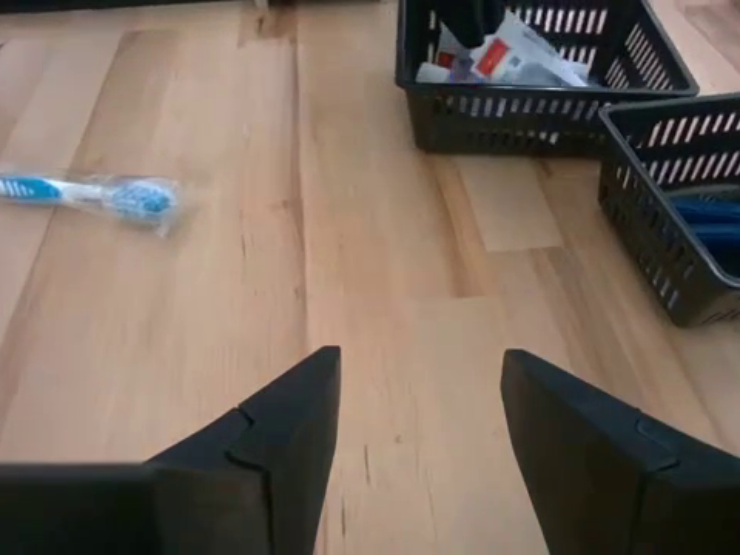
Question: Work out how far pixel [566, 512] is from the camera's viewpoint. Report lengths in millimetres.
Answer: 77 millimetres

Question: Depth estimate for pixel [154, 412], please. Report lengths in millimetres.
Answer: 207 millimetres

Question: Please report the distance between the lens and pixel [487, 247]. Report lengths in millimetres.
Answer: 256 millimetres

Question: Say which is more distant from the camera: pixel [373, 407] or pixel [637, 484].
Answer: pixel [373, 407]

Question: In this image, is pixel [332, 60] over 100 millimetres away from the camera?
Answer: yes

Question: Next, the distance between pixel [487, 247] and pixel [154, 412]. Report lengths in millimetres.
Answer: 172 millimetres

